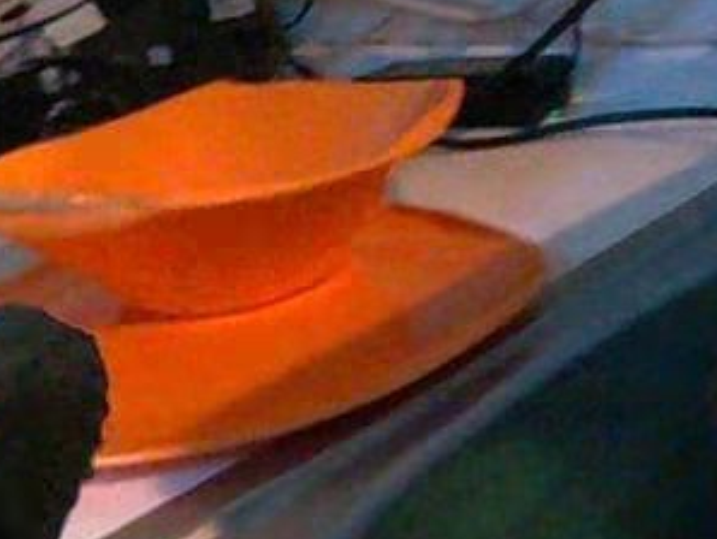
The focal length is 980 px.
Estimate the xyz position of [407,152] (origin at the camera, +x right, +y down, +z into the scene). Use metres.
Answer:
(0.017, -0.040, 0.335)

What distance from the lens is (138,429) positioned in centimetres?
29.0

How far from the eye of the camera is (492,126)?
0.583 metres

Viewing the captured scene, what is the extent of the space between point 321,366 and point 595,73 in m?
0.342

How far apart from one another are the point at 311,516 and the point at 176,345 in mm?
117

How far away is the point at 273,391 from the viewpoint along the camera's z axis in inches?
11.99

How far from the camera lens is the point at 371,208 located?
0.361m

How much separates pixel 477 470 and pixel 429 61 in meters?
0.416

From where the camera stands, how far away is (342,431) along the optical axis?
0.286 metres

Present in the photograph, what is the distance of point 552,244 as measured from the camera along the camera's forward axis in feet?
1.339

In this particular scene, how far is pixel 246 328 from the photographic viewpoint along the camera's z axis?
35.7 centimetres

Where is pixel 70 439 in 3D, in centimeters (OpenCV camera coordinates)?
(-2.8, 1.6, 9.2)

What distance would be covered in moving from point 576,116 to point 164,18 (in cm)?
32.6

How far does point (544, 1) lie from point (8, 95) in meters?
0.333

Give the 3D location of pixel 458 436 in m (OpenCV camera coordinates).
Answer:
(0.030, 0.050, 0.289)

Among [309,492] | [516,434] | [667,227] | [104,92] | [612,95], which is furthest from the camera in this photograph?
[104,92]

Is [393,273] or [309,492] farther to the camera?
[393,273]

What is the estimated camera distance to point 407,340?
317 mm

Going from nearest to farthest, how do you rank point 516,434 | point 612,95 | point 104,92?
1. point 516,434
2. point 612,95
3. point 104,92

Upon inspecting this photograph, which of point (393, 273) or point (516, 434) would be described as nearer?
point (516, 434)

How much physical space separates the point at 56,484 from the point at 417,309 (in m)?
0.261

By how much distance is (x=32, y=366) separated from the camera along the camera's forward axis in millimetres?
86
